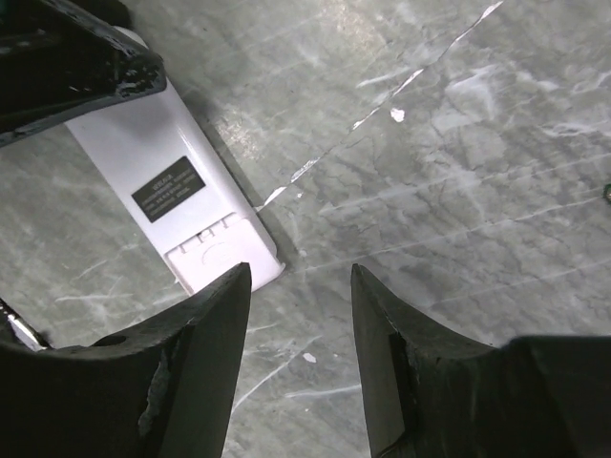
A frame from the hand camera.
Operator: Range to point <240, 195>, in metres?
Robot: 0.187 metres
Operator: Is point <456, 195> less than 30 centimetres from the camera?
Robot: yep
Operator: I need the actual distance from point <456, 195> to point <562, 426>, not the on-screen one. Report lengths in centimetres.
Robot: 16.4 centimetres
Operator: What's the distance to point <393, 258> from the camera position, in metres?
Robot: 0.196 metres
